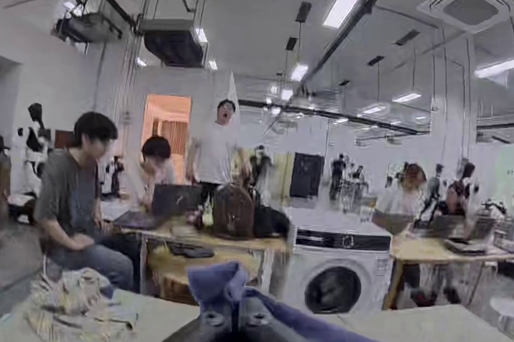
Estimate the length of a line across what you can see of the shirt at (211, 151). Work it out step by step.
Physical span ≈ 39.4 cm
Endpoints: (198, 151), (234, 153)
Span in pixels = √((234 − 198)² + (153 − 151)²) = 36 px
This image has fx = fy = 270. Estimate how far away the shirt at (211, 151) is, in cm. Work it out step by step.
Depth = focal length × physical span / span in pixels = 270 × 39.4 / 36 = 295.5 cm
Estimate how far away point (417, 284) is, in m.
1.868
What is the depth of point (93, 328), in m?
0.676
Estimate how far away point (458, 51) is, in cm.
468.1
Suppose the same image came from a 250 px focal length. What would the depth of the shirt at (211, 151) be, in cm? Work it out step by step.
Depth = focal length × physical span / span in pixels = 250 × 39.4 / 36 = 273.6 cm
